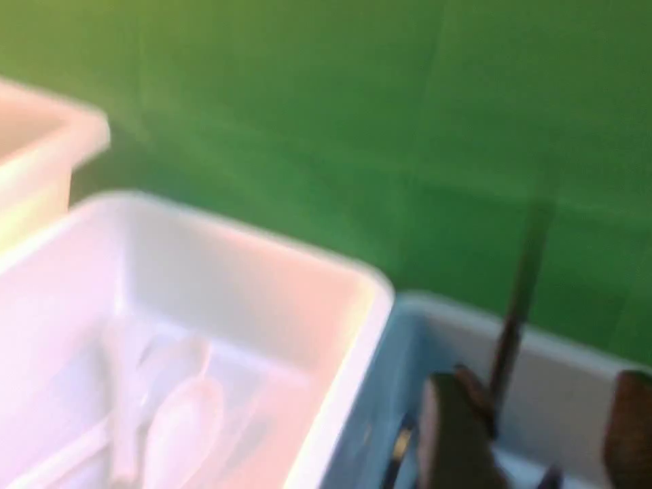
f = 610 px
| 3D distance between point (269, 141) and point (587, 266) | 21.8 cm |
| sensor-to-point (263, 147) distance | 42.5 cm |
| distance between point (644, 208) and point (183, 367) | 31.4 cm |
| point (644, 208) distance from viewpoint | 34.8 cm |
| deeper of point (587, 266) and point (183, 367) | point (183, 367) |
